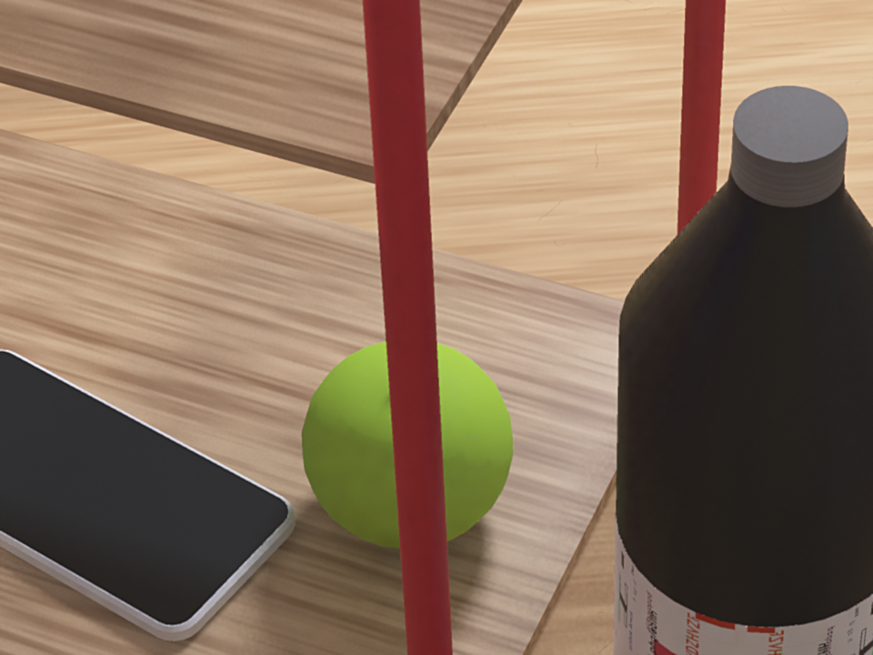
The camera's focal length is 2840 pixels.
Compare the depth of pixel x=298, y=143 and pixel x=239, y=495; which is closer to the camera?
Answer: pixel x=298, y=143
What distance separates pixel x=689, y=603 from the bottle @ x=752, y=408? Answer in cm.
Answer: 8.6
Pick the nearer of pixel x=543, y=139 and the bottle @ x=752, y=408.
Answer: bottle @ x=752, y=408
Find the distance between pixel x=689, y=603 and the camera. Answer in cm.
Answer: 82.6
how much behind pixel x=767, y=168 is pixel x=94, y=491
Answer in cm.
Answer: 31.9
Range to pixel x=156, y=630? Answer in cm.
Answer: 101.1
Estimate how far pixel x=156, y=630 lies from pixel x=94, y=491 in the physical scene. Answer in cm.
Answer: 6.9
